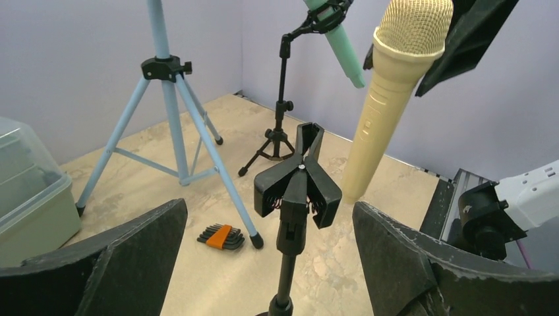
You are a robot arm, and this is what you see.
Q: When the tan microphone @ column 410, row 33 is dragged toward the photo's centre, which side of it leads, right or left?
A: left
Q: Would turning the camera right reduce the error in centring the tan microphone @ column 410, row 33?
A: yes
